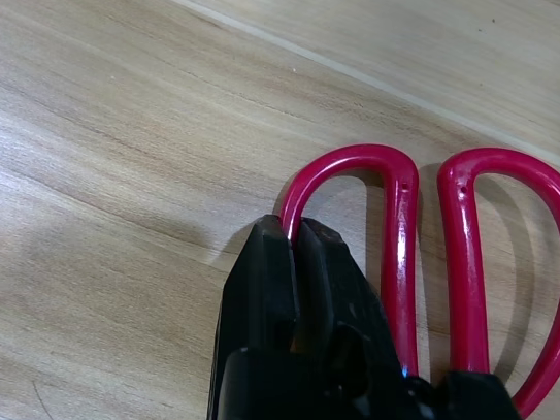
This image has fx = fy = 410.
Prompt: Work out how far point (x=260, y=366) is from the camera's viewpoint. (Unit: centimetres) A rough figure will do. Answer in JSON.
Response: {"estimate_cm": 6}

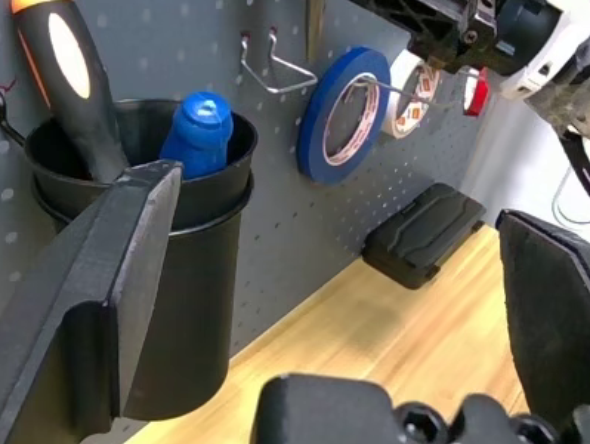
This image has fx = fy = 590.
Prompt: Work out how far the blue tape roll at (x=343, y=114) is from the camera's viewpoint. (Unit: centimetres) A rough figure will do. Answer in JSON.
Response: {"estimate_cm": 47}

